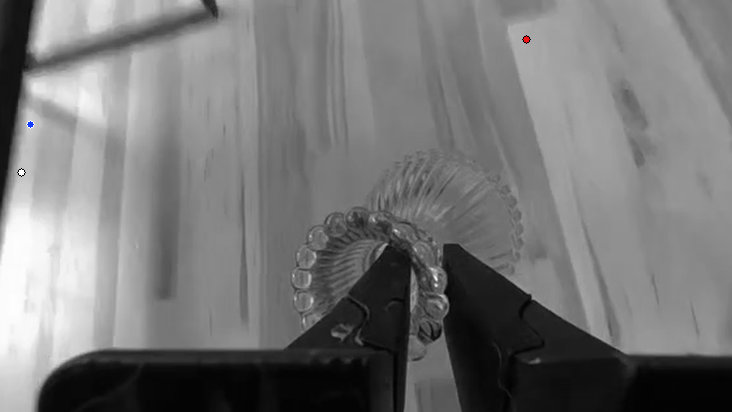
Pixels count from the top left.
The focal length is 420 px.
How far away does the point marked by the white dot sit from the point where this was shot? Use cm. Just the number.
26.9
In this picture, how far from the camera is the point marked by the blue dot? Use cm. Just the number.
27.6
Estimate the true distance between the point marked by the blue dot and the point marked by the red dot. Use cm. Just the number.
30.4
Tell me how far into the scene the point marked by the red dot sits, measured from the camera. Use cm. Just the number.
20.4
